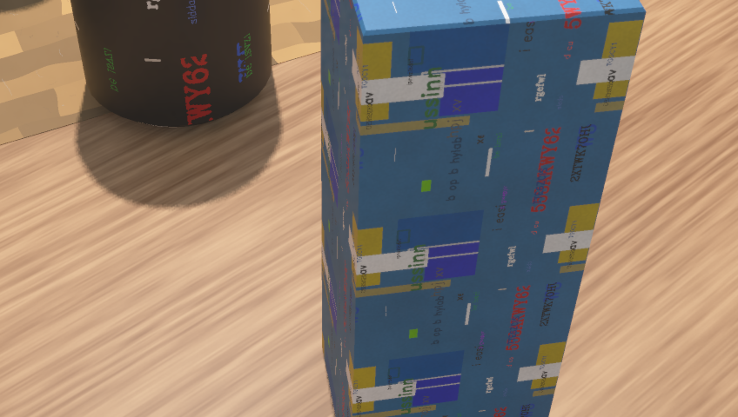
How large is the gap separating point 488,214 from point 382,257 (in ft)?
0.10

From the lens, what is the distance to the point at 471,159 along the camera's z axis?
28.1cm

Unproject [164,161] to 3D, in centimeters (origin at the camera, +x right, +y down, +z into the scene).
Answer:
(-9.2, -2.1, 50.2)

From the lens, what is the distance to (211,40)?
48.3cm

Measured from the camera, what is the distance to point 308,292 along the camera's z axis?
44.8 centimetres

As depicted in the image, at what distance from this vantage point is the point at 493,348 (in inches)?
13.34

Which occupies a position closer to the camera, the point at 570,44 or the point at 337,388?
the point at 570,44

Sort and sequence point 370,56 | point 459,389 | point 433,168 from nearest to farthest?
point 370,56
point 433,168
point 459,389

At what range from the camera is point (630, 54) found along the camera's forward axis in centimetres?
26.6

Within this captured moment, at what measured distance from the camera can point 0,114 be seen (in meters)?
0.52

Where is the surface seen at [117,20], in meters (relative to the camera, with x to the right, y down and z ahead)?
(-0.106, -0.080, 0.472)

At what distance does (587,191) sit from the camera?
11.70 inches

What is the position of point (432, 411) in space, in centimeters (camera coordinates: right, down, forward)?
(2.0, 6.5, 35.6)

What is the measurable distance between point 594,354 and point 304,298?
11.6 centimetres

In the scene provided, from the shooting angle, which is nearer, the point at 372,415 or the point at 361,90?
the point at 361,90

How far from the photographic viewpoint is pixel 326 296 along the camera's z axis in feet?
1.28

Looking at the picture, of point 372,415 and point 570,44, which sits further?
point 372,415

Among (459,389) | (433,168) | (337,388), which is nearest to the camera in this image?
(433,168)

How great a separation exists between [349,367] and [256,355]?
89 mm

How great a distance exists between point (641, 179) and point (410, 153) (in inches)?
9.93

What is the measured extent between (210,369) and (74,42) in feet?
0.73

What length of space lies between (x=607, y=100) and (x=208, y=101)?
0.871 ft

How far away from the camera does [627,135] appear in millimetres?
523
